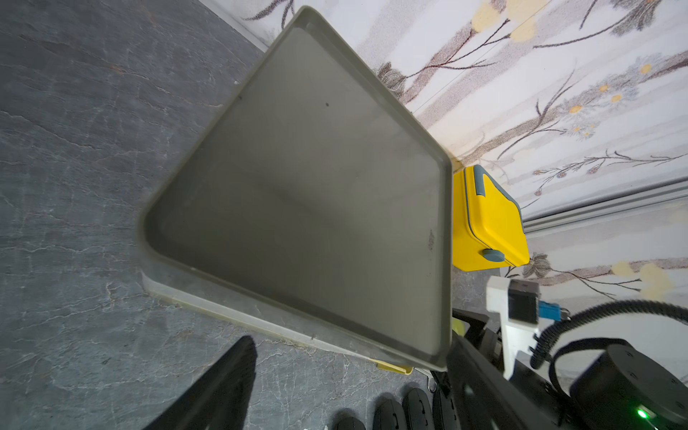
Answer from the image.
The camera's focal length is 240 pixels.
How should the TCP move vertically in its camera image, up or down, to point straight at the mice at pixel (416, 405)? Reply in plain English.
Down, as the camera sees it.
Quick one: depth of the mice at pixel (416, 405), in millimetres? Reply in plain English.
Its depth is about 394mm.
